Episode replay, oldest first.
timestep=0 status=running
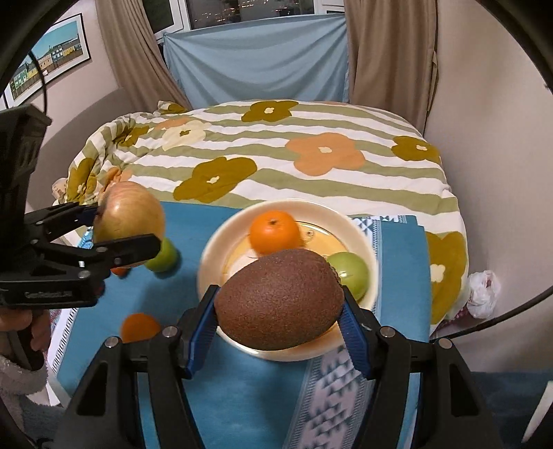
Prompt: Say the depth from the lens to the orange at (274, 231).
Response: 23.0 cm

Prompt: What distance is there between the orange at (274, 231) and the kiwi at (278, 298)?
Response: 14.6 cm

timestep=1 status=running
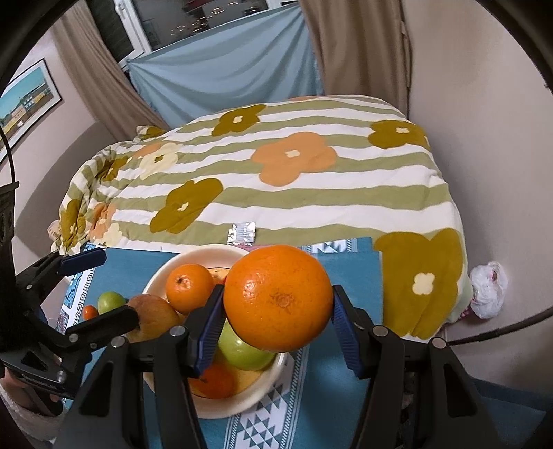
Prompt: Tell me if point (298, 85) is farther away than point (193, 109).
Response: no

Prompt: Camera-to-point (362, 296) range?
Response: 20.0 cm

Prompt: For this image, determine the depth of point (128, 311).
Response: 10.0 cm

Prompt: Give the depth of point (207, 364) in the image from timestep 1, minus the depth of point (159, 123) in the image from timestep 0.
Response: -95.9 cm

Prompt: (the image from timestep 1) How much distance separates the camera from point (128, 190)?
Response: 87.9 cm

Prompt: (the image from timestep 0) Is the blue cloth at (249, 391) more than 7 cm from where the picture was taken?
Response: yes

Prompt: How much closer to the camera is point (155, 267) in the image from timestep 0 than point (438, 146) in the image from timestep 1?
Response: 41.5 cm

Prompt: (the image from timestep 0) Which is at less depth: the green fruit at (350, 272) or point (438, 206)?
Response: the green fruit at (350, 272)

